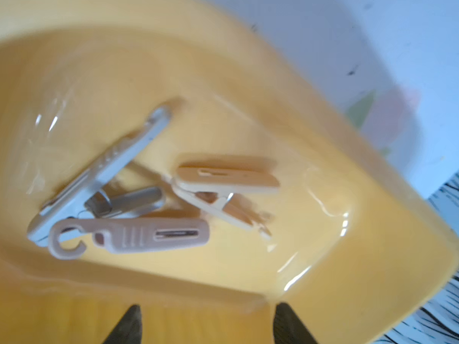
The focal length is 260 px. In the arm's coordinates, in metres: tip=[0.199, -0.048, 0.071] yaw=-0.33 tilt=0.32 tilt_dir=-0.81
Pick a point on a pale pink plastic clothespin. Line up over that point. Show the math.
Pale pink plastic clothespin: at (198, 183)
Spot straight below the gripper: (185, 219)
Offset right in the image ≈ 0.008 m
Offset up in the image ≈ 0.021 m
Image right, in the arm's axes = (cos(yaw), sin(yaw)) = (cos(-0.33), sin(-0.33)) = (0.946, -0.324)
Image up, in the arm's axes = (-sin(yaw), cos(yaw)) = (0.324, 0.946)
Move = offset right × image right + offset up × image up = 0.008 × (0.946, -0.324) + 0.021 × (0.324, 0.946) = (0.014, 0.017) m
Target = tip + move = (0.199, -0.048) + (0.014, 0.017) = (0.213, -0.031) m
Length of the move = √(0.014² + 0.017²) = 0.022 m
Lined up before the move (within 0.02 m)? 0.022 ≥ 0.02, so no
